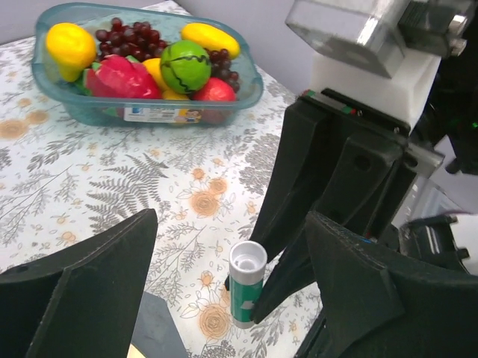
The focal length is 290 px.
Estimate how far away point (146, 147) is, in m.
0.491
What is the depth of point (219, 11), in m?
0.732
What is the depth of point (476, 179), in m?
0.590
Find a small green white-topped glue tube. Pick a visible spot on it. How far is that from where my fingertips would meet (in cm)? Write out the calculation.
Where the fingertips would meet: pixel (230, 217), depth ≈ 14.9 cm
Small green white-topped glue tube: pixel (248, 256), depth ≈ 15.4 cm
Forward = object depth − fingertip depth = 15.4 − 14.9 = 0.5 cm
Right of the fingertips ≈ 0.9 cm
Down from the fingertips ≈ 2.2 cm
Distance = √(forward² + right² + down²) = √(0.5² + 0.9² + 2.2²) = 2.4 cm
